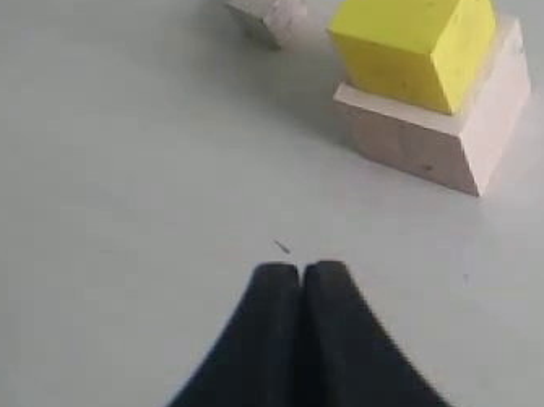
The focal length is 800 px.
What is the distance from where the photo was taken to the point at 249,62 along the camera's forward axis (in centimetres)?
59.2

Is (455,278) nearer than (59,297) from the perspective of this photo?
Yes

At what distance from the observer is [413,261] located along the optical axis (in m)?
0.484

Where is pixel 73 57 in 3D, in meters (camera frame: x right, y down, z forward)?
(-0.165, -0.121, 0.660)

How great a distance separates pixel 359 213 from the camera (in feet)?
1.670

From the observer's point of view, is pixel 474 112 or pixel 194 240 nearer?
pixel 474 112

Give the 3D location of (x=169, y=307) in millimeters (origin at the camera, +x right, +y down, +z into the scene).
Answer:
(-66, 66, 530)

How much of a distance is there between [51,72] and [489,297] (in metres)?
0.400

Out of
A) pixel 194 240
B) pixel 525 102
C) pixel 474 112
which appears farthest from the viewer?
pixel 194 240

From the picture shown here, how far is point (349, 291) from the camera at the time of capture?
107 mm

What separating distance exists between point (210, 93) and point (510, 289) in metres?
0.260

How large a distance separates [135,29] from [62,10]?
3.36 inches

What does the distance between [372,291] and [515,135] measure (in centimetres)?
13.1

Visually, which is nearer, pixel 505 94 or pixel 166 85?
pixel 505 94

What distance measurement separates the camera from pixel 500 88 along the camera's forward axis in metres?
0.451

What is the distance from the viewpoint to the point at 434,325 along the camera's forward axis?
46.4cm

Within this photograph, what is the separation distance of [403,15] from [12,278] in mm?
350

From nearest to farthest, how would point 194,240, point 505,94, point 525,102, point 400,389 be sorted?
point 400,389 < point 505,94 < point 525,102 < point 194,240

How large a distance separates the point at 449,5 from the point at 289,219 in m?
0.194

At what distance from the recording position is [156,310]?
533 mm

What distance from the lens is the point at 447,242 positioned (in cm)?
48.1

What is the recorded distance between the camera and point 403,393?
84 mm

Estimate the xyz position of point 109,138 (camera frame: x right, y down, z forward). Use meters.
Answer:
(-0.123, -0.049, 0.609)
